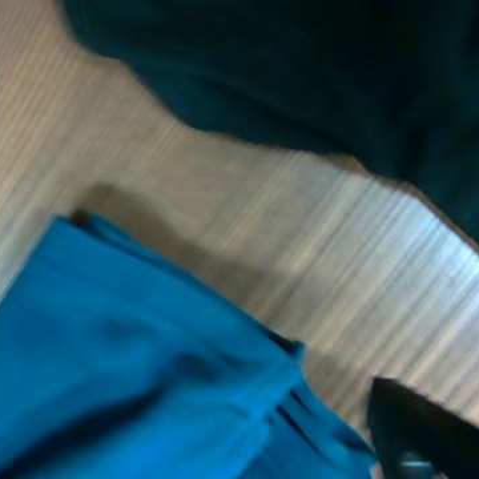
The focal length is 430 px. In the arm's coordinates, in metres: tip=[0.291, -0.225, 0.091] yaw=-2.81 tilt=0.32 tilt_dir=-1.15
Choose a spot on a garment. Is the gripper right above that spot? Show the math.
Garment: pixel (447, 88)
Where the gripper would land: (186, 297)
Offset right in the picture ~ 0.103 m
Offset up in the picture ~ 0.086 m
Picture right, in the arm's axes = (cos(yaw), sin(yaw)) = (cos(-2.81), sin(-2.81)) = (-0.946, -0.326)
Picture up, in the arm's axes = (-sin(yaw), cos(yaw)) = (0.326, -0.946)
Move = offset right * picture right + offset up * picture up = 0.103 * (-0.946, -0.326) + 0.086 * (0.326, -0.946) = (-0.069, -0.115) m
New position = tip + move = (0.291, -0.225) + (-0.069, -0.115) = (0.222, -0.340) m
Length of the move = sqrt((-0.069)**2 + (-0.115)**2) = 0.134 m
Lined up (within 0.02 m)? 0.134 >= 0.02, so no
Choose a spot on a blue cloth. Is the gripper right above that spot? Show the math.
Blue cloth: pixel (137, 385)
Where the gripper would land: (186, 297)
Offset right in the picture ~ -0.021 m
Offset up in the picture ~ -0.040 m
Picture right, in the arm's axes = (cos(yaw), sin(yaw)) = (cos(-2.81), sin(-2.81)) = (-0.946, -0.326)
Picture up, in the arm's axes = (-sin(yaw), cos(yaw)) = (0.326, -0.946)
Move = offset right * picture right + offset up * picture up = -0.021 * (-0.946, -0.326) + (-0.040) * (0.326, -0.946) = (0.007, 0.045) m
New position = tip + move = (0.291, -0.225) + (0.007, 0.045) = (0.298, -0.180) m
Length of the move = sqrt(0.007**2 + 0.045**2) = 0.046 m
Lined up (within 0.02 m)? 0.046 >= 0.02, so no
